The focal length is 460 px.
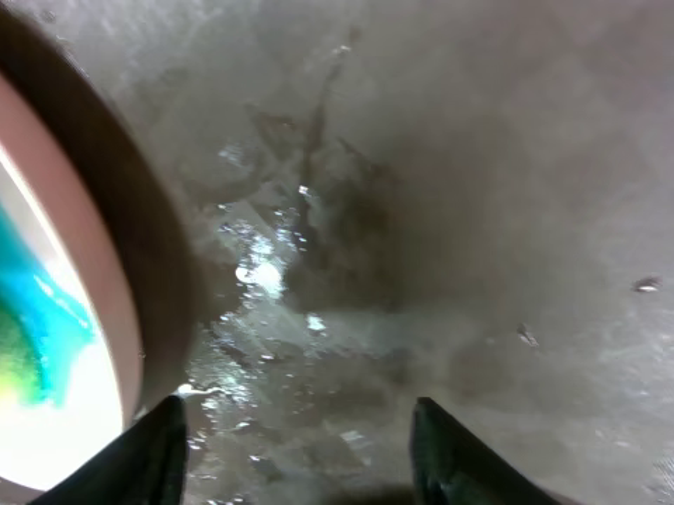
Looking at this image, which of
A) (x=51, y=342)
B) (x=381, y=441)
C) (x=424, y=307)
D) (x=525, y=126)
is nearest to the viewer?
(x=525, y=126)

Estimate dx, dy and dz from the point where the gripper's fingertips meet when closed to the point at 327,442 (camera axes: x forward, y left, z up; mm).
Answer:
(30, -6, -18)

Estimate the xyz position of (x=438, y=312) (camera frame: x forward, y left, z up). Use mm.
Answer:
(94, -20, -12)

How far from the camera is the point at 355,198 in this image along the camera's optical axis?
0.089 m

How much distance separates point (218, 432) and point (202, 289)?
54 millimetres

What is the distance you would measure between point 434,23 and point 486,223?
34 mm

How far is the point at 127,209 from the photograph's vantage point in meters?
0.111

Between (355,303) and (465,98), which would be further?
(355,303)

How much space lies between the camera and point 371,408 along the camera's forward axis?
0.113 metres

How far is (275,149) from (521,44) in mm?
46

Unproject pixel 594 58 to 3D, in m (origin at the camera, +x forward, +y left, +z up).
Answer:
(0.067, -0.036, 0.028)

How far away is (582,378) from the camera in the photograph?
91mm

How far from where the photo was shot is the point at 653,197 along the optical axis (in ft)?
0.240

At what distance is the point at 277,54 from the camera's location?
81mm

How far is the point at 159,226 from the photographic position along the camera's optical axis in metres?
0.110

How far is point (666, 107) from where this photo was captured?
0.221ft

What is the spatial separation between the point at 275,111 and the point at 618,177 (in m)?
0.059

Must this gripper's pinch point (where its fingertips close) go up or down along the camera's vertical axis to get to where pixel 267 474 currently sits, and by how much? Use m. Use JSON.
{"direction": "down", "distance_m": 0.035}

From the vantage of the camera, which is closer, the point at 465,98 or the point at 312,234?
the point at 465,98

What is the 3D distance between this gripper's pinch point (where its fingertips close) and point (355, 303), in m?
0.027

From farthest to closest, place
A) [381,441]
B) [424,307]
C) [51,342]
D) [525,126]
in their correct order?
[51,342], [381,441], [424,307], [525,126]

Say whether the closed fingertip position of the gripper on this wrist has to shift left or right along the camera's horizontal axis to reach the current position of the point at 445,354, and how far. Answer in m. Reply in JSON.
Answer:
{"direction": "right", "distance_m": 0.031}

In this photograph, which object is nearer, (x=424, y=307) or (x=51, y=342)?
(x=424, y=307)

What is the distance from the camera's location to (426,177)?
8.3 cm

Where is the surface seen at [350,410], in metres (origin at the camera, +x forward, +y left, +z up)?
(0.116, -0.003, -0.040)

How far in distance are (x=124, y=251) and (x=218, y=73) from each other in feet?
0.191

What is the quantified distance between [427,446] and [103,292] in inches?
3.15
